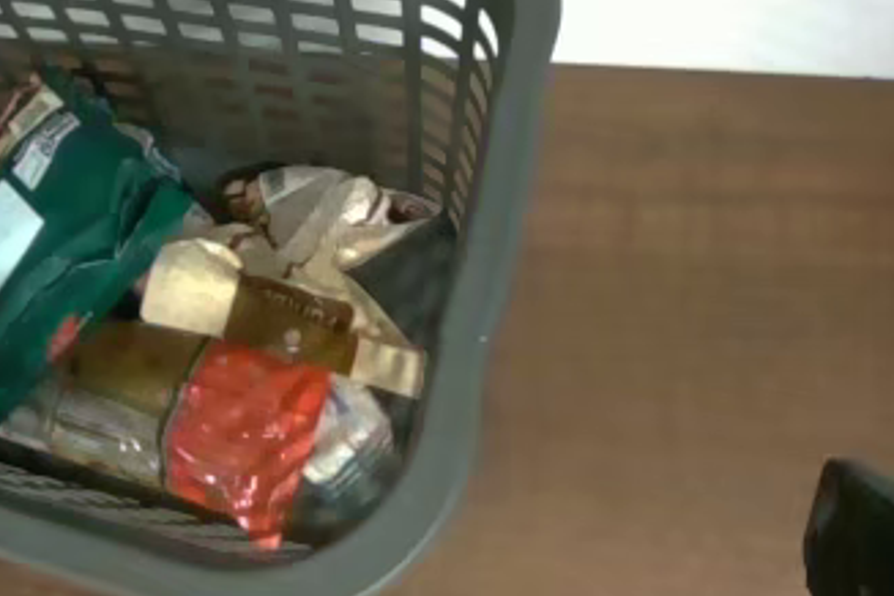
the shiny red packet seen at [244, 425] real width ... 72 millimeters.
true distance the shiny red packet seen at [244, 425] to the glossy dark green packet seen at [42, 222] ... 144 millimeters.
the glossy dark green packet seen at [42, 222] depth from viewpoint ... 443 millimeters.
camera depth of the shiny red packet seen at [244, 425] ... 449 millimeters.
